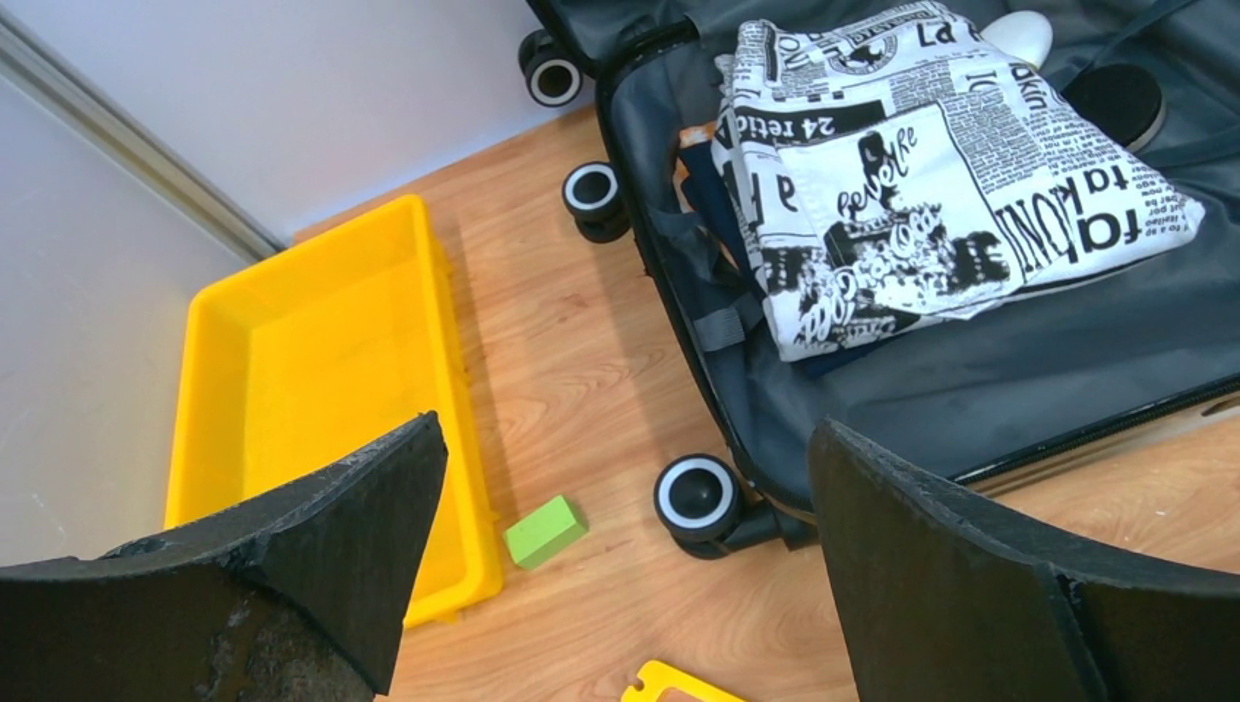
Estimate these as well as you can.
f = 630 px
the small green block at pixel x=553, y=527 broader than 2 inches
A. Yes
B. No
B
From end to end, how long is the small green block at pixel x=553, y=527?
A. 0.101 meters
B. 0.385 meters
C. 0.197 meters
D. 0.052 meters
D
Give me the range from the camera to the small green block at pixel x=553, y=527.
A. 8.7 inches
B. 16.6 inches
B
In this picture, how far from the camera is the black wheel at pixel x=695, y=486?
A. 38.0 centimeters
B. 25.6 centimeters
A
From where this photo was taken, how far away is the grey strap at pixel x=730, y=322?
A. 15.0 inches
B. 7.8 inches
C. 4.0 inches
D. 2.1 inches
A
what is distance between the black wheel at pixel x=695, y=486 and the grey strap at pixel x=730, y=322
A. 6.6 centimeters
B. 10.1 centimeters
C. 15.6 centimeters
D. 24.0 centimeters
B
